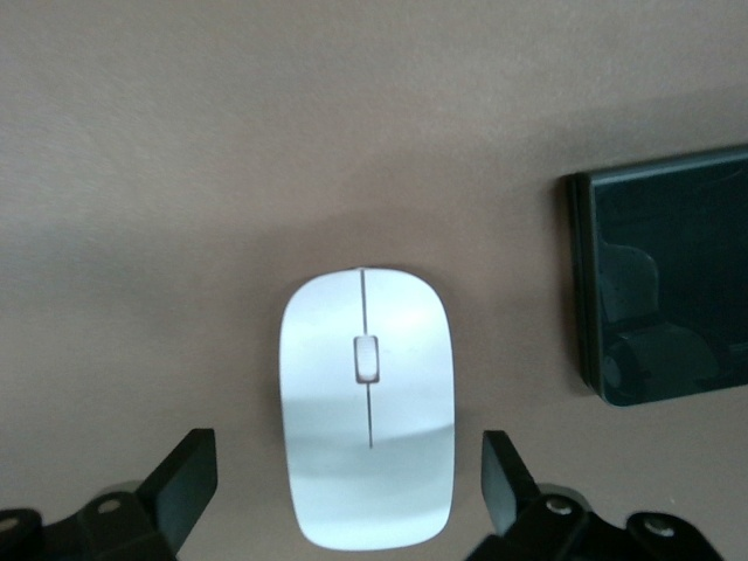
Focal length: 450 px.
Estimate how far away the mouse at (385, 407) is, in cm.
14.2
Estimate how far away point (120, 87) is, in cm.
14.0
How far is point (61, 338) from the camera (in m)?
0.16
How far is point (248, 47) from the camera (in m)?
0.14
